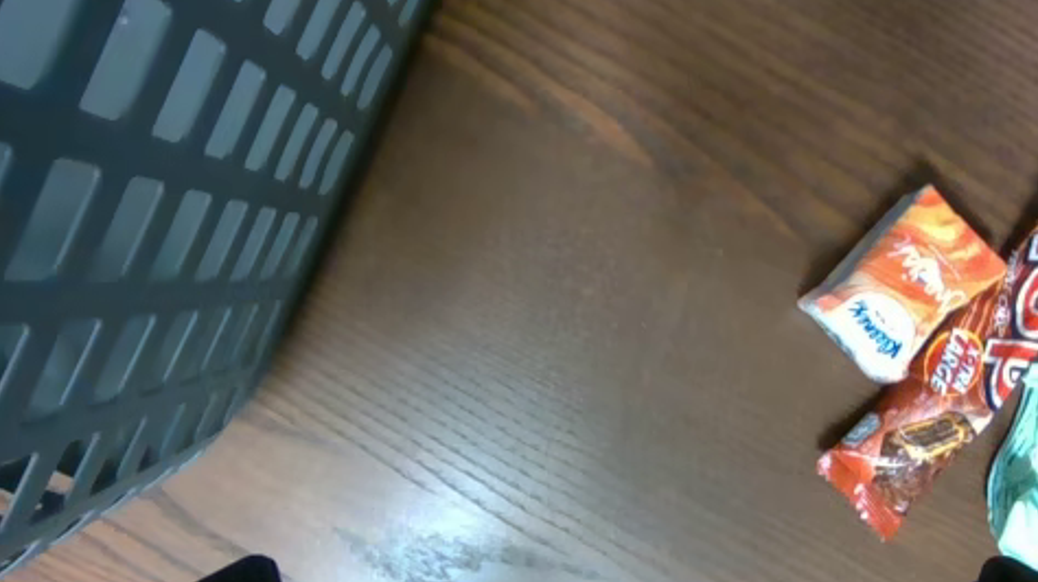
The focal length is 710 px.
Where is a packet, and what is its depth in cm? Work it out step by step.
Position in the image: (920, 265)
Opposite edges: (844, 346), (967, 223)
Apparent span = sqrt((967 - 844)**2 + (346 - 223)**2) = 174 px
Real span ~ 7.4 cm
Distance = focal length * real span / apparent span = 710 * 7.4 / 174 = 30.2 cm
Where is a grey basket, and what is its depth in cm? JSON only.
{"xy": [158, 82], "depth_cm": 15.1}
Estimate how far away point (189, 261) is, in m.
0.197
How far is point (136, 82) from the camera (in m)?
0.144
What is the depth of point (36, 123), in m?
0.125
